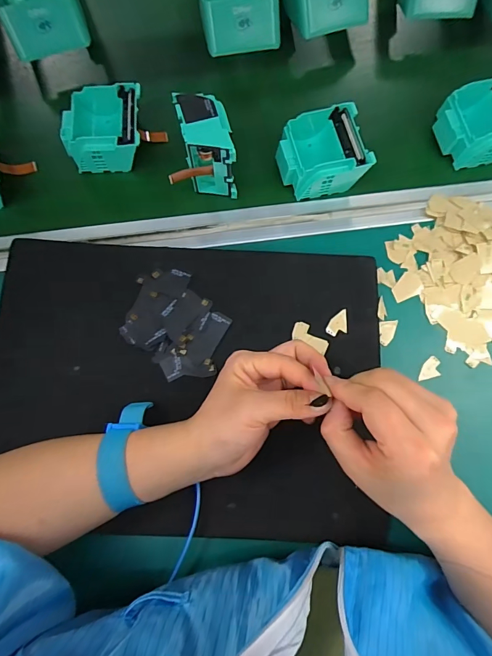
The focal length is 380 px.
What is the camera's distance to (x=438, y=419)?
0.214 metres

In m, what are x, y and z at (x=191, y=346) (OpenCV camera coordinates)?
(-0.048, 0.016, 0.333)

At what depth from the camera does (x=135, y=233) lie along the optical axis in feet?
1.219

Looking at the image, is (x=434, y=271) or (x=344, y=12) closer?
(x=434, y=271)

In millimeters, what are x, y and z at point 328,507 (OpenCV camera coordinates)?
(68, 146, 307)

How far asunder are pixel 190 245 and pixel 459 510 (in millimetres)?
297

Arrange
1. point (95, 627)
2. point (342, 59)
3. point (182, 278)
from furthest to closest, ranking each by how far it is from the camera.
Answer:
point (342, 59), point (182, 278), point (95, 627)

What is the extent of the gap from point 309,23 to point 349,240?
0.818 feet

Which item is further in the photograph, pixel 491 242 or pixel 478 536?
pixel 491 242

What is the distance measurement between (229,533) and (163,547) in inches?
2.30

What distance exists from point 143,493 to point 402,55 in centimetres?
53.1

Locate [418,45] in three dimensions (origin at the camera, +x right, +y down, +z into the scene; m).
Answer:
(0.203, -0.332, 0.442)

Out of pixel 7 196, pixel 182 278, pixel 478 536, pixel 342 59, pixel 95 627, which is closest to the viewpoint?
pixel 95 627

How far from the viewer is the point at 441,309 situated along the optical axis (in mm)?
352

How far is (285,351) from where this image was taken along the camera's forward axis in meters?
0.285

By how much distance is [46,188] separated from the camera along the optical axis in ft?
1.271

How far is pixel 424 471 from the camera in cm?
20.1

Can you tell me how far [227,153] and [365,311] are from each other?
0.185 metres

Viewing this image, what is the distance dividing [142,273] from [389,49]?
0.394 metres

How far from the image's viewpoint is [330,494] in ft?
1.007

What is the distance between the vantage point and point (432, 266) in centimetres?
36.0

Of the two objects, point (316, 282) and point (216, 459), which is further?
point (316, 282)

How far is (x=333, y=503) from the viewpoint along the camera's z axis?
30.7cm
